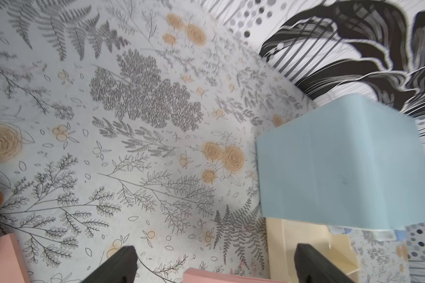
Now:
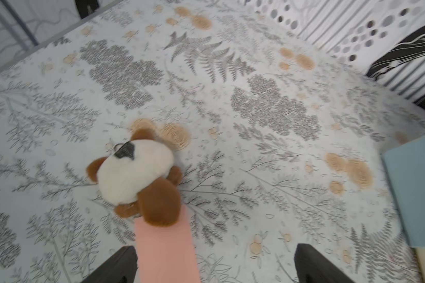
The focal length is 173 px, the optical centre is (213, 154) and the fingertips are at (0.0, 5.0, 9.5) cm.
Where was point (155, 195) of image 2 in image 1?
out of view
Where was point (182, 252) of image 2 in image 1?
out of view
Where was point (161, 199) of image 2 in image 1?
out of view
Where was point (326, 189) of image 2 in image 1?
[199, 180]
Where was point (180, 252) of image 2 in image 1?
out of view
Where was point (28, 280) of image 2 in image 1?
out of view
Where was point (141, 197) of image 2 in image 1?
out of view
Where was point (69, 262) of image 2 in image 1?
out of view
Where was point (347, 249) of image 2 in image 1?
[210, 230]
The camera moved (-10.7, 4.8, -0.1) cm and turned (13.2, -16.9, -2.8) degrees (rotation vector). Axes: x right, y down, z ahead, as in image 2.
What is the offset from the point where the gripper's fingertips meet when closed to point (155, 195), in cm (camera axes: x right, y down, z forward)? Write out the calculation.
Same point in image 1: out of view, so can't triangulate
Estimated depth ≈ 16.3 cm
Right of the camera ≈ -5.4 cm
Down from the camera ≈ 3.7 cm
From the fingertips = (right, down, depth) − fingertips = (-5.4, 3.7, 16.3) − (0.0, 5.0, 9.5) = (-5.4, -1.3, 6.8) cm
Would the fingertips close on that exact spot? no
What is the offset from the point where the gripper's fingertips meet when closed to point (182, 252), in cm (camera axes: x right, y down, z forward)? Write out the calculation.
Same point in image 1: out of view, so can't triangulate
Estimated depth ≈ 16.5 cm
Right of the camera ≈ -3.0 cm
Down from the camera ≈ 8.8 cm
From the fingertips = (right, down, depth) − fingertips = (-3.0, 8.8, 16.5) − (0.0, 5.0, 9.5) = (-3.0, 3.8, 7.0) cm
Would the fingertips close on that exact spot? no
